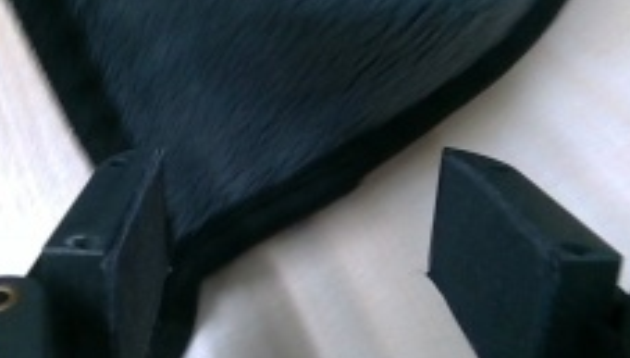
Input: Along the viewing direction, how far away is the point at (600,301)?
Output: 7.1 cm
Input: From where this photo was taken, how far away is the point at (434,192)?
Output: 14.1 cm
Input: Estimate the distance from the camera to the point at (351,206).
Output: 13.9 cm
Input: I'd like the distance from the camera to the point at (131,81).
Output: 15.2 cm
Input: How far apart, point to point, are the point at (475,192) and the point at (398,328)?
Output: 5.4 cm
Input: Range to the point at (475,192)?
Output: 8.9 cm
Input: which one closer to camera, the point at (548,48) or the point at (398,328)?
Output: the point at (398,328)
